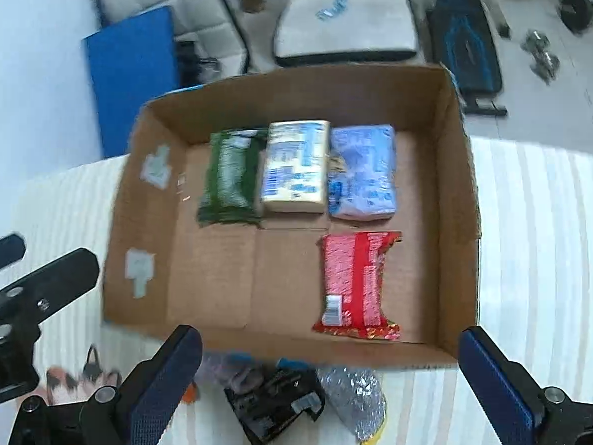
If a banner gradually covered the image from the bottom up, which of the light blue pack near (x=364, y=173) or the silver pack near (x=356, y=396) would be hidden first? The silver pack.
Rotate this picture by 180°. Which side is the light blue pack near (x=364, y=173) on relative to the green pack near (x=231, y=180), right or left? Left.
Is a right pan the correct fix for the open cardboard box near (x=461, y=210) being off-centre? Yes.
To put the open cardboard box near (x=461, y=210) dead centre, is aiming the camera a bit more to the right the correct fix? Yes.
